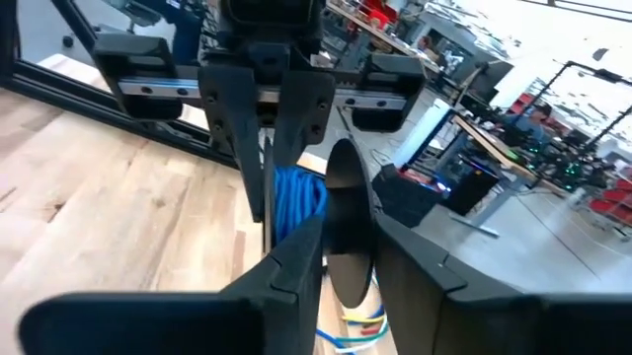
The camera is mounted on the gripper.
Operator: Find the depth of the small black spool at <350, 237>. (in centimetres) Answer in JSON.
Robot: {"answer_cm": 11.3}
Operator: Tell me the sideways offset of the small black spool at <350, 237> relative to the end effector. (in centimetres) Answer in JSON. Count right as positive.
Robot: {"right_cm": 0.2}
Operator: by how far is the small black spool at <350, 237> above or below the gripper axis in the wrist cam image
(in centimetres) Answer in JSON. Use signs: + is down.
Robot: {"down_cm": 0.5}
